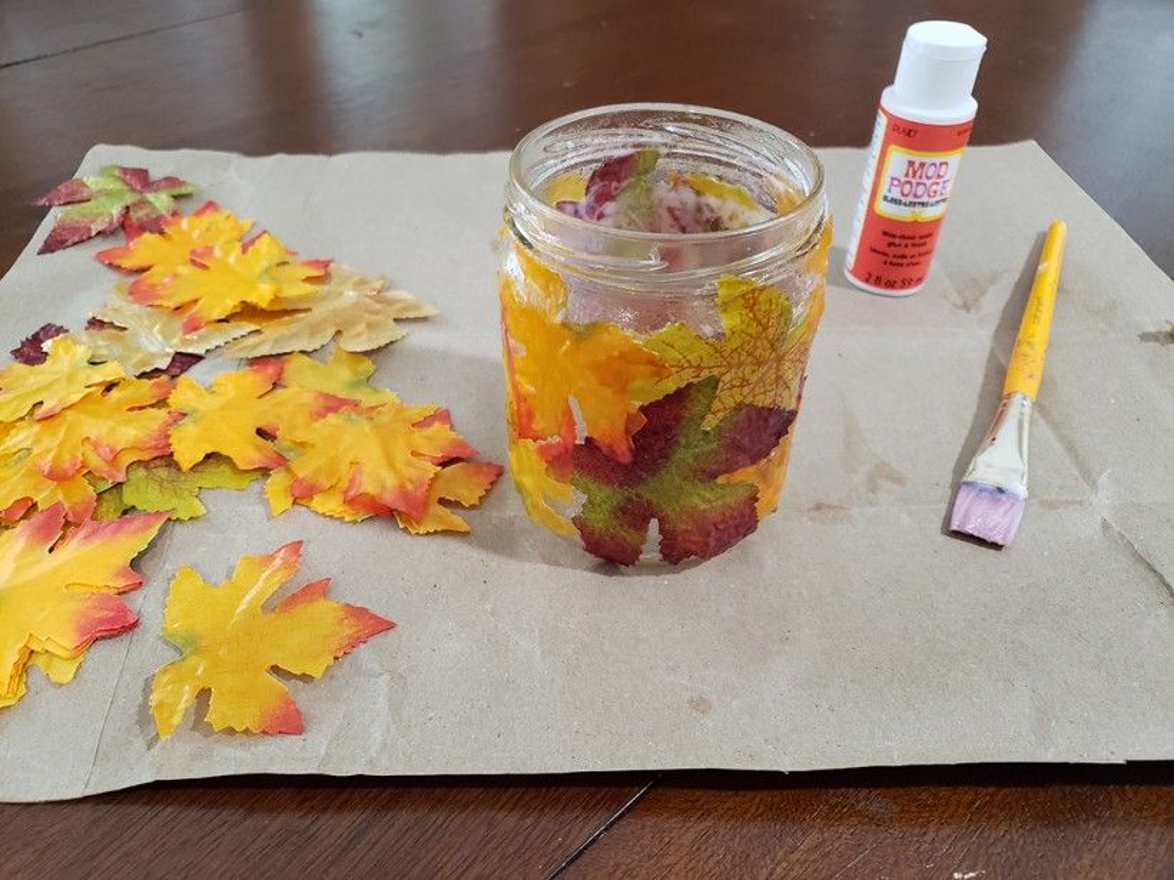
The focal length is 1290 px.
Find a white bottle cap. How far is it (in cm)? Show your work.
Pixel: (938, 65)
Edges: (909, 103), (968, 25)
Apparent size = √((968 − 909)² + (103 − 25)²) = 98 px
True size ≈ 3.6 cm
Distance = focal length × true size / apparent size = 1290 × 3.6 / 98 = 47.4 cm
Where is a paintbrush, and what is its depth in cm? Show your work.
Pixel: (1012, 418)
Edges: (981, 538), (1061, 223)
Apparent size = √((1061 − 981)² + (538 − 223)²) = 325 px
True size ≈ 11.1 cm
Distance = focal length × true size / apparent size = 1290 × 11.1 / 325 = 44.1 cm
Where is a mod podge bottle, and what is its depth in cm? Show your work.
Pixel: (914, 156)
Edges: (879, 291), (951, 22)
Apparent size = √((951 − 879)² + (291 − 22)²) = 278 px
True size ≈ 10.7 cm
Distance = focal length × true size / apparent size = 1290 × 10.7 / 278 = 49.7 cm
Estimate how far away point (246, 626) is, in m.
0.384
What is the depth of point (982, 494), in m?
0.426
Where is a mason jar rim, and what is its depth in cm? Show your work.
Pixel: (663, 236)
Edges: (508, 170), (821, 179)
Apparent size = √((821 − 508)² + (179 − 170)²) = 313 px
True size ≈ 9.0 cm
Distance = focal length × true size / apparent size = 1290 × 9.0 / 313 = 37.1 cm
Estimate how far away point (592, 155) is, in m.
0.419
